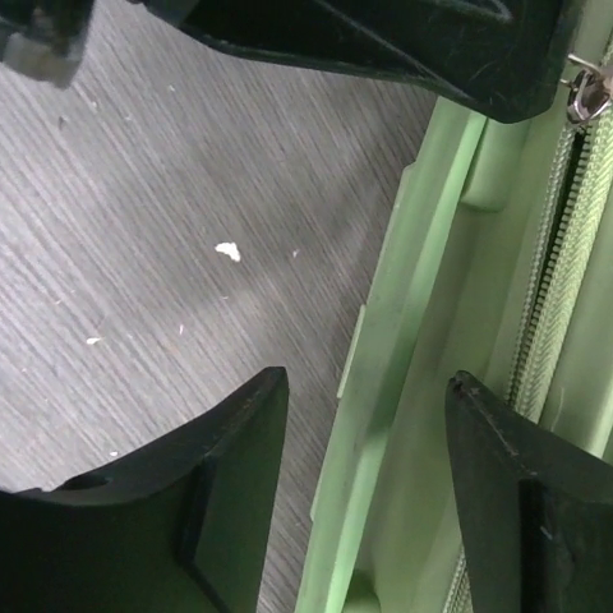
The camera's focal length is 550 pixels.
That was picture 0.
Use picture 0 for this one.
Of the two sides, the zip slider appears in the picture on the right.
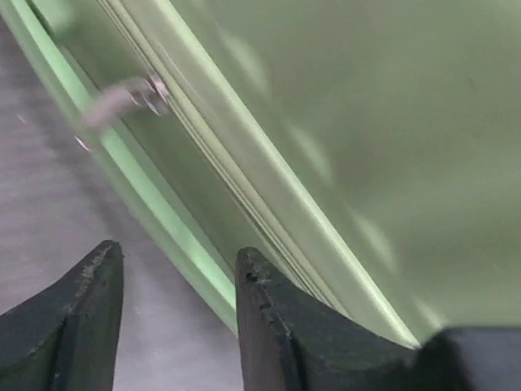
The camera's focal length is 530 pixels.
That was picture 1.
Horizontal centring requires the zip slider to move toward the right.
